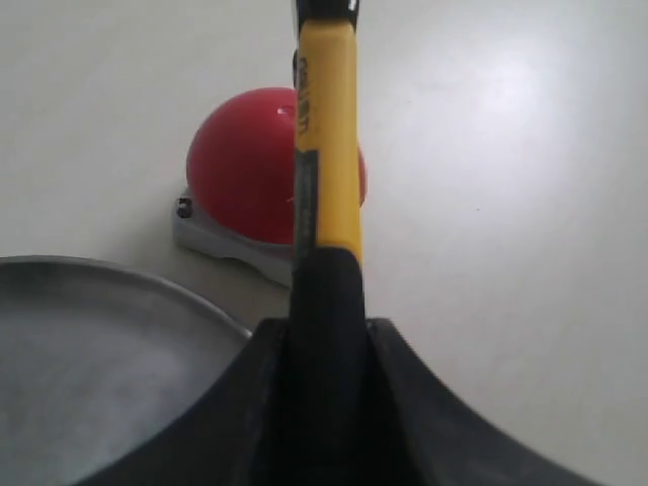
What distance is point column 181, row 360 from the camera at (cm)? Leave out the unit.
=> 22.8
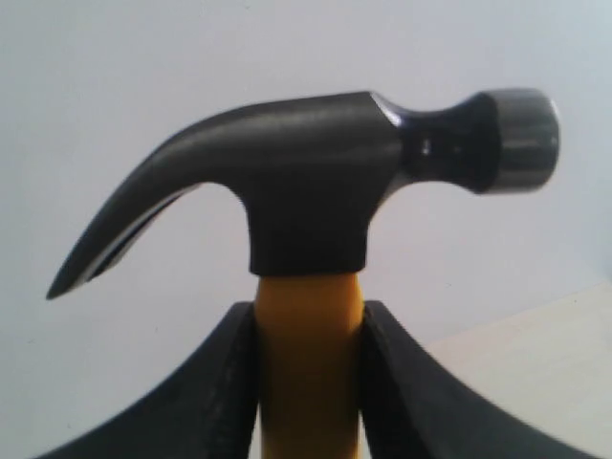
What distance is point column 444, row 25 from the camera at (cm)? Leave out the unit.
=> 52.1
